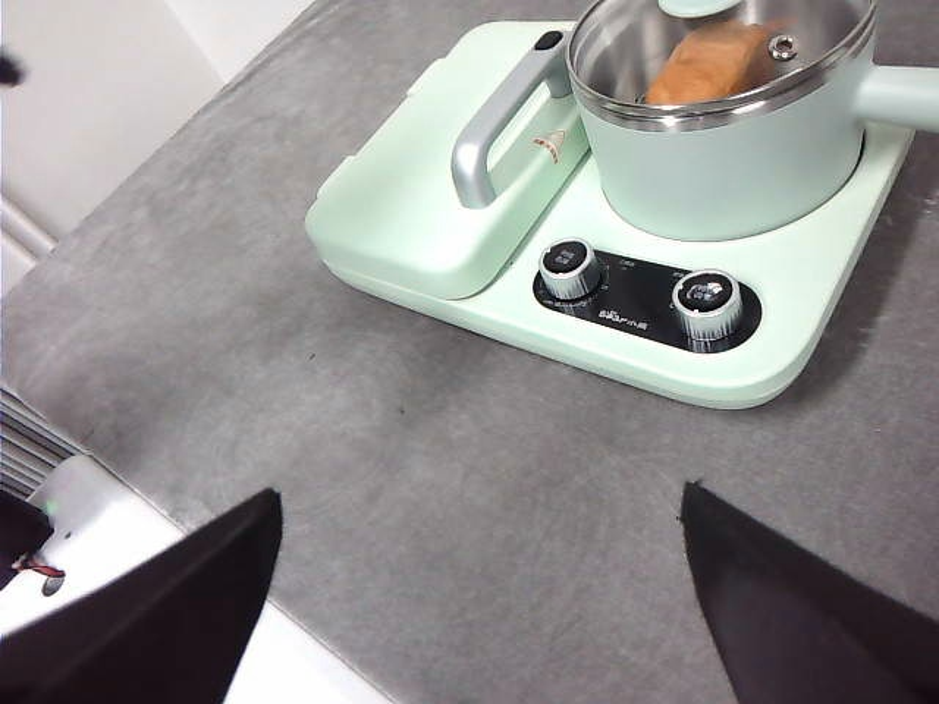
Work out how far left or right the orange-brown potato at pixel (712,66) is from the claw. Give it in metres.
Right 0.119m.
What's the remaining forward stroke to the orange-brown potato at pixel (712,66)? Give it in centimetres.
27.0cm.
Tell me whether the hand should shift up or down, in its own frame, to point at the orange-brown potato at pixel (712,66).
Up.
